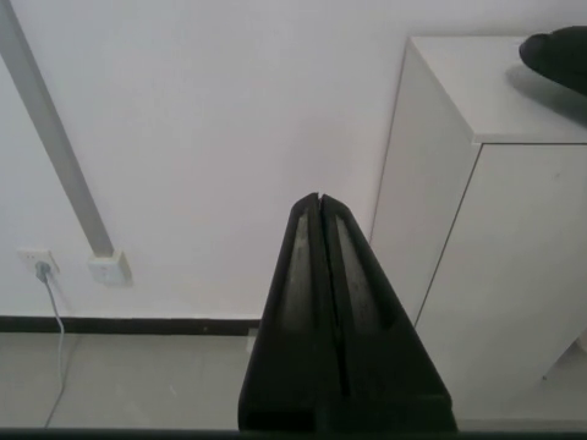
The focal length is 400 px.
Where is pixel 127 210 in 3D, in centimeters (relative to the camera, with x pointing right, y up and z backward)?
(-27.6, 1.5, -66.4)

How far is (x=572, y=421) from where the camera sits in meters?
0.681

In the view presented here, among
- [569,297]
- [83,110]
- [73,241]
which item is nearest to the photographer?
[569,297]

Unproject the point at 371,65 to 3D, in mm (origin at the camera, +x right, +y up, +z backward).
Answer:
(97, 195, -512)

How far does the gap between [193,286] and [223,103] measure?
15.55 inches

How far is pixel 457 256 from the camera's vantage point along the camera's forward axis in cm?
37.7

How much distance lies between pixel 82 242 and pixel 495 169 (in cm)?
67.3

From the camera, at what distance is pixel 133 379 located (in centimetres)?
82.4

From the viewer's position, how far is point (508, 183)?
1.063 ft

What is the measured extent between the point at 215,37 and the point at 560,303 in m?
0.501

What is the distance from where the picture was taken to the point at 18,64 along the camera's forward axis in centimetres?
49.8

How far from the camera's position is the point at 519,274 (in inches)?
15.81

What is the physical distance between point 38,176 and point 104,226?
0.413 feet

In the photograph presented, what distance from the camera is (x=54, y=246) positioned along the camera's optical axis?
723 mm

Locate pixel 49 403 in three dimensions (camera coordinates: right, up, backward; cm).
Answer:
(-49.2, -37.1, -79.4)

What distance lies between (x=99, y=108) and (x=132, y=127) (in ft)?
0.157

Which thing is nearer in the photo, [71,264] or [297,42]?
[297,42]

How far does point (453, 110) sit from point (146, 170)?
1.472ft

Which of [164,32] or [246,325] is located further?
[246,325]

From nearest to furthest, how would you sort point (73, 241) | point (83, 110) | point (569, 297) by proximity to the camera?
point (569, 297) → point (83, 110) → point (73, 241)

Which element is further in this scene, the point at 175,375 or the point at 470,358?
the point at 175,375

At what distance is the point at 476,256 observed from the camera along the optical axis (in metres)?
0.378

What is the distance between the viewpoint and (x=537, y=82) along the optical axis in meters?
0.370
